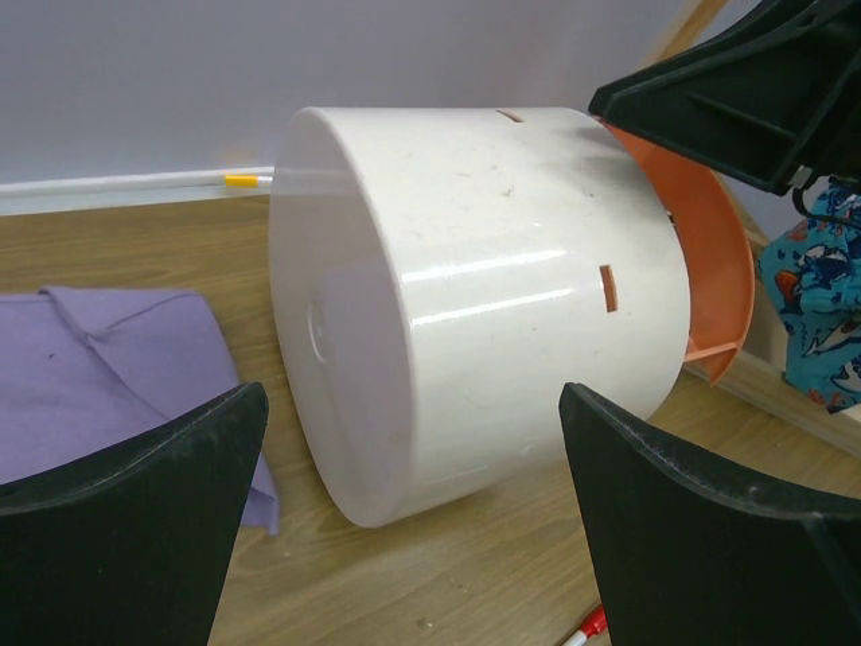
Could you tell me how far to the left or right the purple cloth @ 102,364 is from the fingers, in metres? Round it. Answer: Left by 0.21 metres.
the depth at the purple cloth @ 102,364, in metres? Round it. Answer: 0.35 metres.
